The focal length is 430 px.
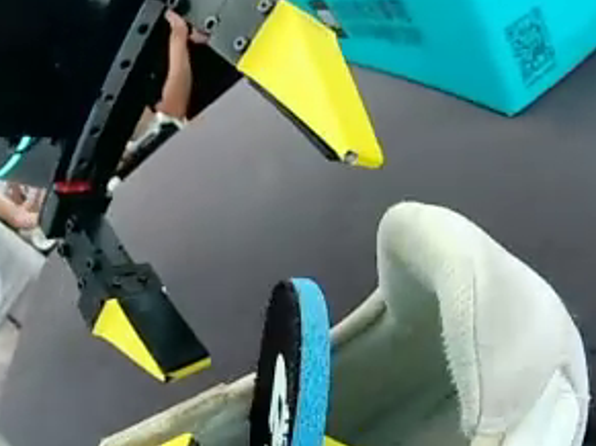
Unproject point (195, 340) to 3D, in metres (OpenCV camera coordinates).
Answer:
(-0.034, 0.040, 0.139)

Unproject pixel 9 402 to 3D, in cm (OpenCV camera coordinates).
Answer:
(-38.3, 22.9, 44.2)

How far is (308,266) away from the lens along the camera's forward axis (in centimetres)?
29.0

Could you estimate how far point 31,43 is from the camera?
0.121 meters

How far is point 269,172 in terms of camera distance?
1.392 feet

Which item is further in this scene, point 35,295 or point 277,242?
point 35,295

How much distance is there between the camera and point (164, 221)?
19.86 inches

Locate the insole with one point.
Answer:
[289, 393]

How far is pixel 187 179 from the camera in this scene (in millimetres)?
563

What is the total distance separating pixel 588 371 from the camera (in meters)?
0.140

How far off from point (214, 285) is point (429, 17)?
0.267 m

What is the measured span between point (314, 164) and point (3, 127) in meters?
0.281

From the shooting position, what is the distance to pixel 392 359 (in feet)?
0.396

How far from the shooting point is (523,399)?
70mm

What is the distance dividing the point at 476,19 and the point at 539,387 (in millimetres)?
238

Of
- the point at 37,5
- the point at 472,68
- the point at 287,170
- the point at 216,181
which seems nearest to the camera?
the point at 37,5
